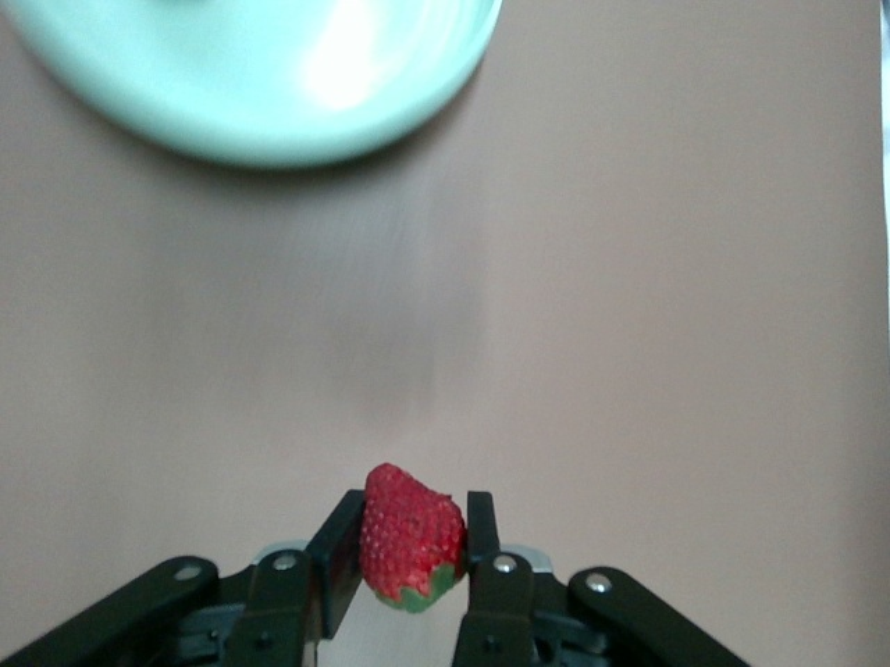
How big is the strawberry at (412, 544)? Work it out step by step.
True size ≈ 3.3 cm
Opposite edges: (408, 610), (416, 480)
Size in pixels = √((416 - 408)² + (610 - 480)²) = 130 px
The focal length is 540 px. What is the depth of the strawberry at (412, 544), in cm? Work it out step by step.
Distance from the camera = focal length · true size / size in pixels = 540 · 3.3 / 130 = 13.7 cm
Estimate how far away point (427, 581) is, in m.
0.12
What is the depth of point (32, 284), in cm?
20.5
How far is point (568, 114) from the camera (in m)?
0.26
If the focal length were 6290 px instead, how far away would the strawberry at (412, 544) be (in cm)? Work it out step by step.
Distance from the camera = focal length · true size / size in pixels = 6290 · 3.3 / 130 = 159.7 cm
